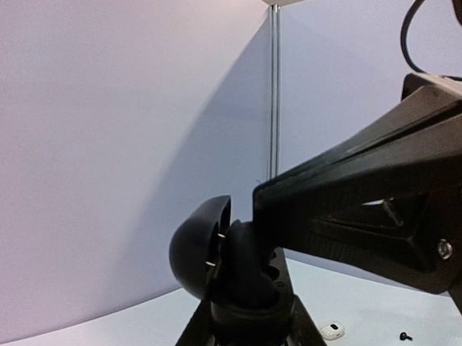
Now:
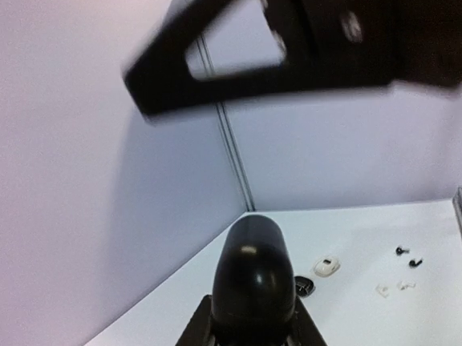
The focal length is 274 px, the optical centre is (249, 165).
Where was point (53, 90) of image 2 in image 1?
[127, 77]
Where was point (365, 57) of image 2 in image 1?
moved
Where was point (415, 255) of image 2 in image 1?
[417, 344]
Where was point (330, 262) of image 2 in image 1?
[336, 328]
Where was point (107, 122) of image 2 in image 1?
[168, 125]
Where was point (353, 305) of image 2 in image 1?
out of view
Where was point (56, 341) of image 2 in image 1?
[44, 313]
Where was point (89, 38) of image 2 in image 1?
[176, 38]
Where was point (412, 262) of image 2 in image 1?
out of view
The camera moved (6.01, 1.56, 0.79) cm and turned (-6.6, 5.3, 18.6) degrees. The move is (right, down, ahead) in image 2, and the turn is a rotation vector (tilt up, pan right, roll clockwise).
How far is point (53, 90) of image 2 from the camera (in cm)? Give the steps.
Same point in image 1: (127, 77)
Lens distortion: too large to triangulate
Depth ≈ 48.2 cm
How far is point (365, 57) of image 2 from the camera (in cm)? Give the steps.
Same point in image 1: it moved, so can't triangulate
Depth ≈ 7.1 cm
